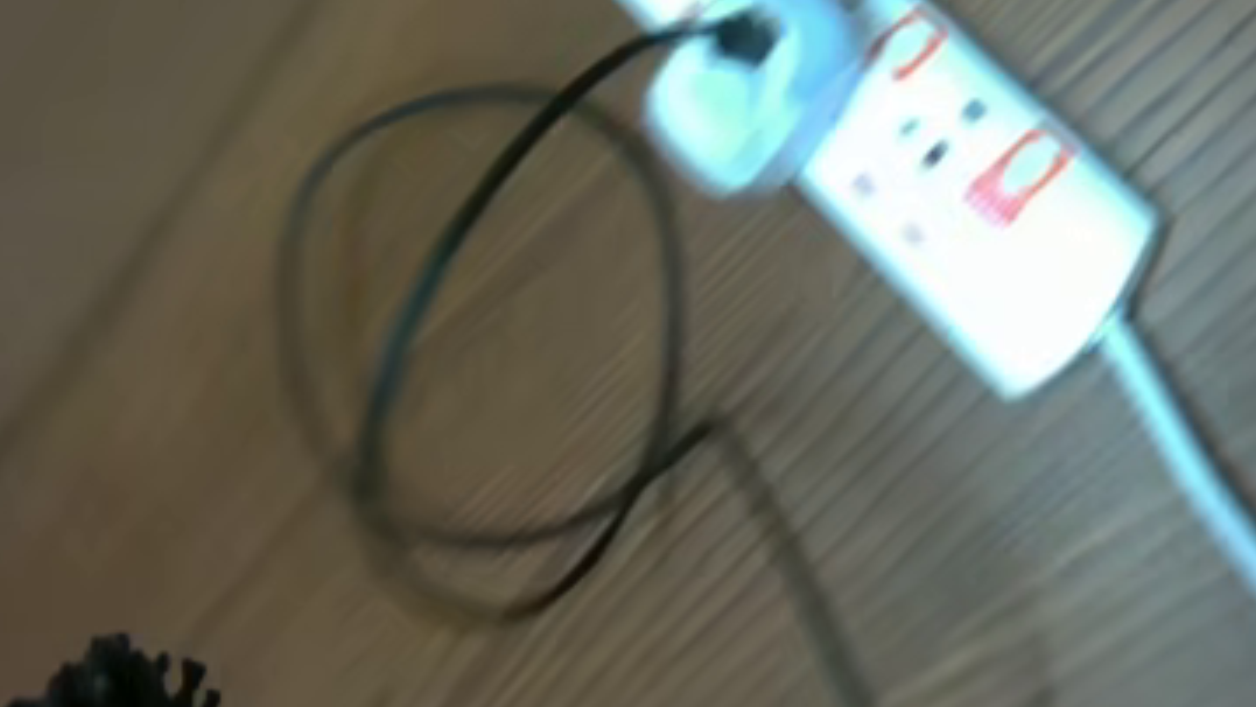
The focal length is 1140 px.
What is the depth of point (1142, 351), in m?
0.342
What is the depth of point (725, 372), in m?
0.411
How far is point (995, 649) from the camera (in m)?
0.369
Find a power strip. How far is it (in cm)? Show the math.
Position in the image: (956, 176)
Edges: (801, 192), (961, 31)
Size in the image = √((961 - 801)² + (192 - 31)²) = 227 px
True size ≈ 7.1 cm
Distance from the camera = focal length × true size / size in the image = 1140 × 7.1 / 227 = 35.7 cm
